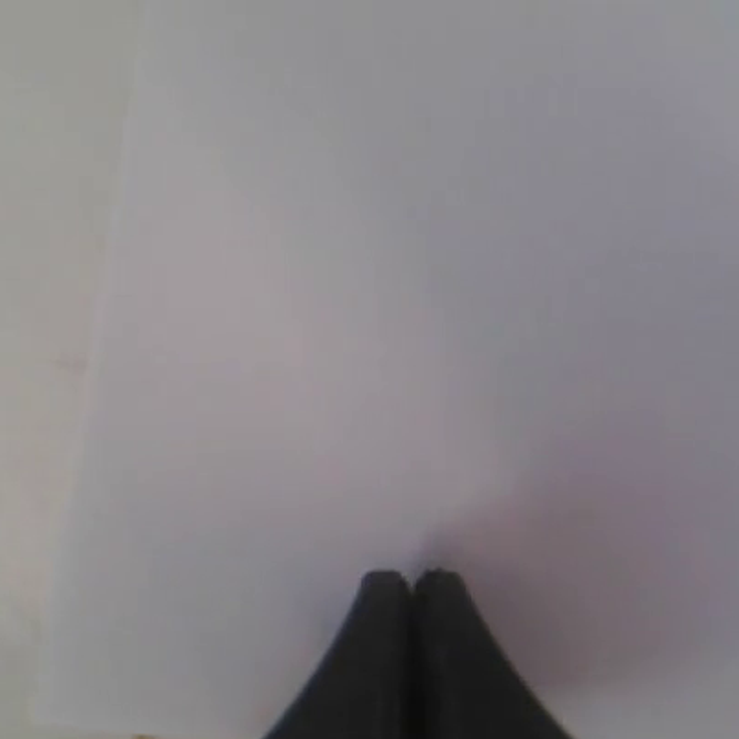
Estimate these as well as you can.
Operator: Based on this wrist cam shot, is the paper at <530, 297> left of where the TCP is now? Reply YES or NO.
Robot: NO
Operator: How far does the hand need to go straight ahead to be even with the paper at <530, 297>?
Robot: About 28 mm
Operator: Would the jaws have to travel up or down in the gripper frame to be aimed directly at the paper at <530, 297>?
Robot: Up
